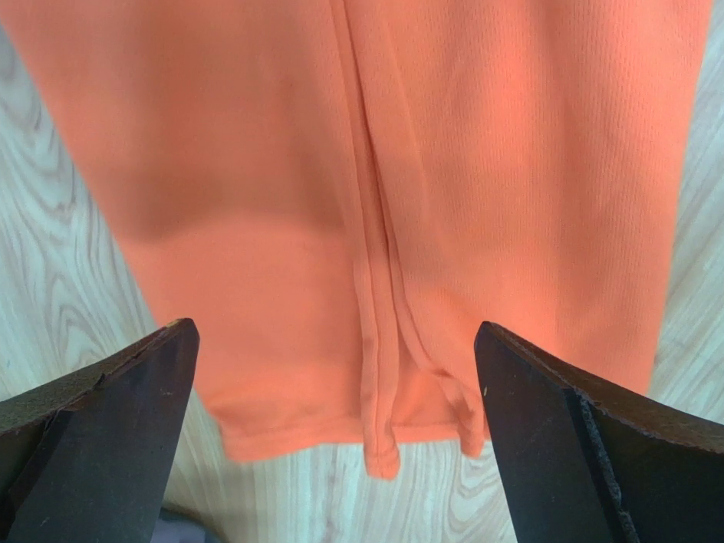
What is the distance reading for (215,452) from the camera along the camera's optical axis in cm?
29.0

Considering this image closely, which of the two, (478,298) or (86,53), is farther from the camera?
(478,298)

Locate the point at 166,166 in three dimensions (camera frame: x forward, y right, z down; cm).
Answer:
(18.3, -7.3, -3.9)

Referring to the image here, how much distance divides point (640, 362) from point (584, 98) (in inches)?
4.64

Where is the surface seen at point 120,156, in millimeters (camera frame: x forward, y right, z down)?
(181, -90, -43)

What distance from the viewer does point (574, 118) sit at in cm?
16.5

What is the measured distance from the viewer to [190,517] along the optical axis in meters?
0.336

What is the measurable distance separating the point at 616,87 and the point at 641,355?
11.5 cm

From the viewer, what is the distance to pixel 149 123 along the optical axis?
0.173 metres

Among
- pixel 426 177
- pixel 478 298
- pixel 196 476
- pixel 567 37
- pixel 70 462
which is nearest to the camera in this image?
pixel 70 462

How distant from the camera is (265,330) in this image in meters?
0.224

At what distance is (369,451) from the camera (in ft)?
0.854

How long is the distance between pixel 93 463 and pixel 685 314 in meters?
0.224

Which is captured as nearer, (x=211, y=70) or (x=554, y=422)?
(x=554, y=422)

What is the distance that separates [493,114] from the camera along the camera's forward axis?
0.550ft

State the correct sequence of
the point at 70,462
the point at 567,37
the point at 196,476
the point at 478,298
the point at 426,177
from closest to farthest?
the point at 70,462 → the point at 567,37 → the point at 426,177 → the point at 478,298 → the point at 196,476

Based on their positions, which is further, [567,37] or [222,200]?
[222,200]

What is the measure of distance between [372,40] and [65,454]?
138 mm

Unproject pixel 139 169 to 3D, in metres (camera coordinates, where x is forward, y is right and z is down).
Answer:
(0.183, -0.084, -0.039)

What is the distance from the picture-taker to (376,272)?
7.89 inches

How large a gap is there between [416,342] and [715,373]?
0.460 feet

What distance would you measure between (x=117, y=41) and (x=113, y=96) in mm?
19

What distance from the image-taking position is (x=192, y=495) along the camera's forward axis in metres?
0.319
